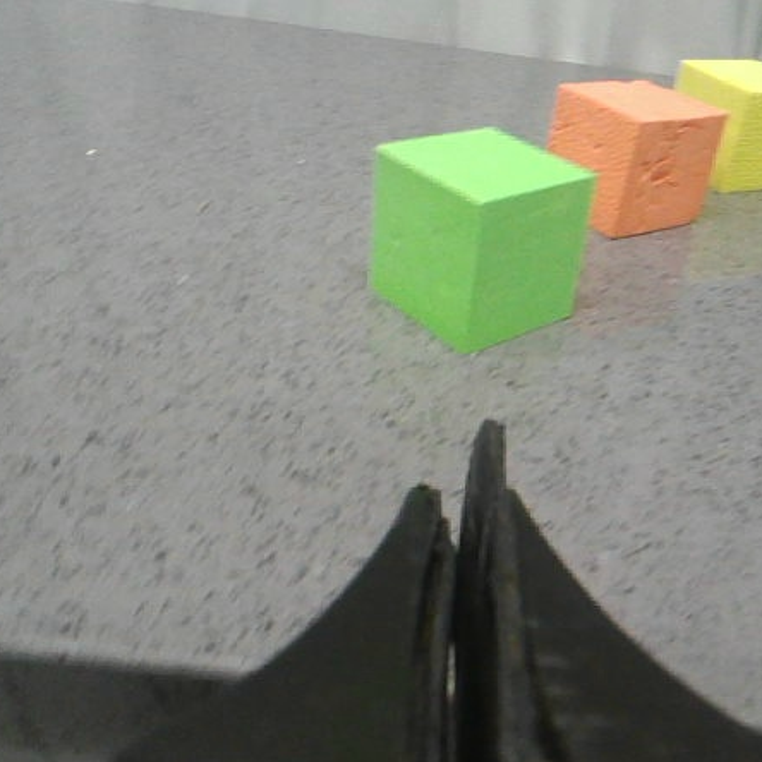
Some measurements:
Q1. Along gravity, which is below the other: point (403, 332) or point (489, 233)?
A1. Point (403, 332) is lower.

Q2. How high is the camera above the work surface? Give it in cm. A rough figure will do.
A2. It's 17 centimeters up.

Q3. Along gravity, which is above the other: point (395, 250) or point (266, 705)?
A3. Point (266, 705) is higher.

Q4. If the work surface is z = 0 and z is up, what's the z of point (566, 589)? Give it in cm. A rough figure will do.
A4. Its height is 10 centimeters.

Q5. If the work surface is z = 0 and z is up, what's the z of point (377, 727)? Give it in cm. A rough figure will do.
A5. It's 11 centimeters up.

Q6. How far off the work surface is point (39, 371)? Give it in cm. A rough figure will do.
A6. Its height is 0 centimeters.

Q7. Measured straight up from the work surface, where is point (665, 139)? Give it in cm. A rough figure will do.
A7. Its height is 5 centimeters.

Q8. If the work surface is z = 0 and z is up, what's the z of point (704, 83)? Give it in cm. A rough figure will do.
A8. Its height is 5 centimeters.

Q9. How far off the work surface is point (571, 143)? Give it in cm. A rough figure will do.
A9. It's 4 centimeters up.

